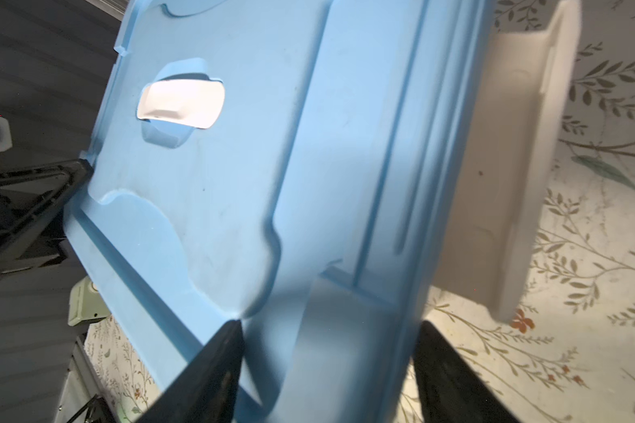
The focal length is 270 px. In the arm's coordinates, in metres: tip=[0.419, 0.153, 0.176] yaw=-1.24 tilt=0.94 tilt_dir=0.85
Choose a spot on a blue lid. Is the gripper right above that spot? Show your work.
Blue lid: at (271, 219)
Going straight down, the gripper lands at: (326, 336)
Offset right in the picture ≈ -0.012 m
Offset up in the picture ≈ 0.037 m
Picture right, in the arm's axes = (cos(yaw), sin(yaw)) = (cos(-1.24), sin(-1.24)) = (0.325, -0.946)
Picture up, in the arm's axes = (-sin(yaw), cos(yaw)) = (0.946, 0.325)
Move = offset right · picture right + offset up · picture up = -0.012 · (0.325, -0.946) + 0.037 · (0.946, 0.325) = (0.031, 0.023) m
Goal = tip + move = (0.419, 0.153) + (0.031, 0.023) = (0.450, 0.176) m
Length of the move = √(0.031² + 0.023²) = 0.039 m
Lined up (within 0.02 m)? 0.039 ≥ 0.02, so no
